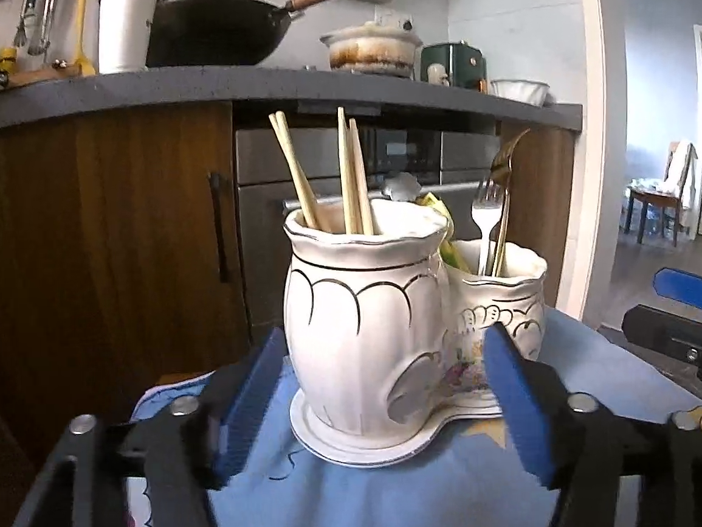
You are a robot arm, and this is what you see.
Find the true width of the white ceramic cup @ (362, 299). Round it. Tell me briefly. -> Somewhere near 0.08 m.
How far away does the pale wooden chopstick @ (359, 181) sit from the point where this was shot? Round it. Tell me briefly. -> About 0.23 m from the camera.
